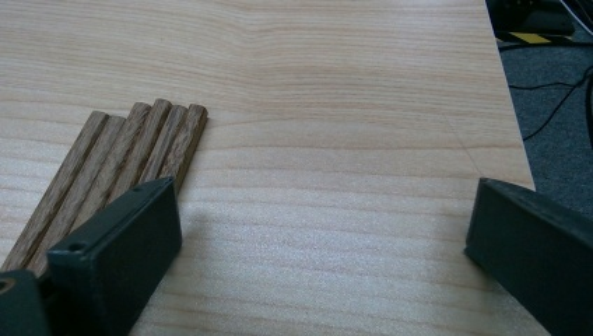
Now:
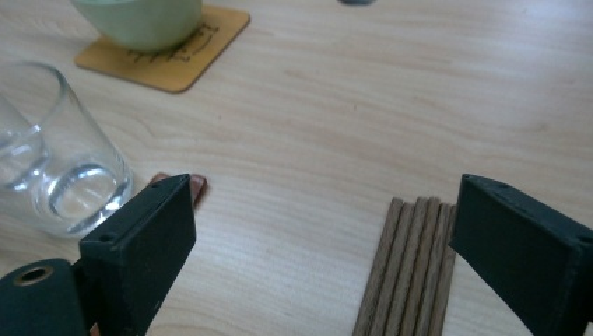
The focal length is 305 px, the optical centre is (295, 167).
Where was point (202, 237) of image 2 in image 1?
out of view
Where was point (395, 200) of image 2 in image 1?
[92, 117]
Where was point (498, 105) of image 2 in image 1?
out of view
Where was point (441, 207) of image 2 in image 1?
[169, 111]
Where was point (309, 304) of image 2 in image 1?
out of view
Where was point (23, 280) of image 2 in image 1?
on the gripper
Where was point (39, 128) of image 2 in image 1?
out of view
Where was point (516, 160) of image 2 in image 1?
[310, 29]
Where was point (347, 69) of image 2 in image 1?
out of view
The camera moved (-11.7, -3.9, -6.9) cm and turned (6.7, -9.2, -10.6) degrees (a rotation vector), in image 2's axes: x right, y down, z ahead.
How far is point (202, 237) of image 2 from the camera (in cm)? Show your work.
Same point in image 1: out of view, so can't triangulate
Depth by eye: about 19.4 cm
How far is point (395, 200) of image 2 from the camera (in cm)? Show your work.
Same point in image 1: (92, 117)
Lens distortion: small
With the camera's turn undone = (92, 117) rotated by (-6.7, 9.2, 10.6) degrees = (167, 127)
Parallax in x = 167 - 395 = -228 px
Pixels from centre = 167 - 295 = -128 px
Depth = (focal length * move right - pixels from centre * move ahead) / parallax = (305 * (-11.7) - (-128) * (-6.9)) / (-228) = (-3568.5 - 883.2) / (-228) = -4451.7 / (-228) = 19.5 cm
